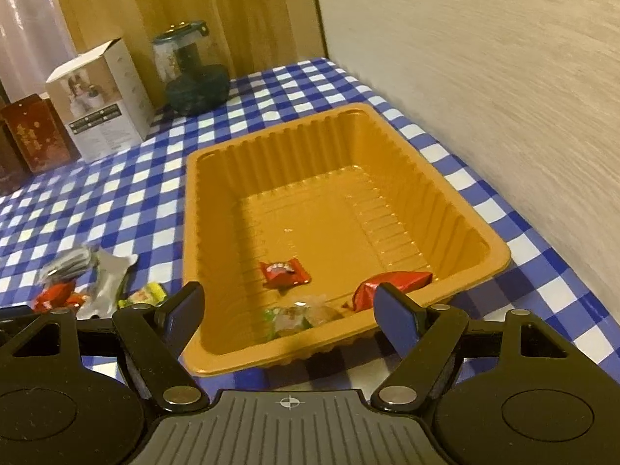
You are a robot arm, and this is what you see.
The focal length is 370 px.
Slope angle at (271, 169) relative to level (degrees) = 75
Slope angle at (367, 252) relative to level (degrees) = 1
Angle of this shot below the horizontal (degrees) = 43
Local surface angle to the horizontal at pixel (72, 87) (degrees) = 89
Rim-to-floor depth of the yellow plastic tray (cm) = 6.4
